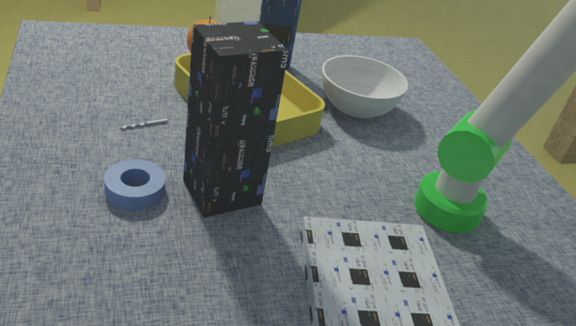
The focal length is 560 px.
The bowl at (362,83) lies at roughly 0.885 m from the camera.
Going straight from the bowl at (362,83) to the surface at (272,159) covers 0.251 m.
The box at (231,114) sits 0.539 m from the camera.
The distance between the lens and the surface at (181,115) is 0.762 m.
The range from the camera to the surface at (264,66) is 0.523 m.
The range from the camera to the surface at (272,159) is 0.715 m.
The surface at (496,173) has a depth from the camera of 0.774 m.
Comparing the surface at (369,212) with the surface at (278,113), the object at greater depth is the surface at (278,113).
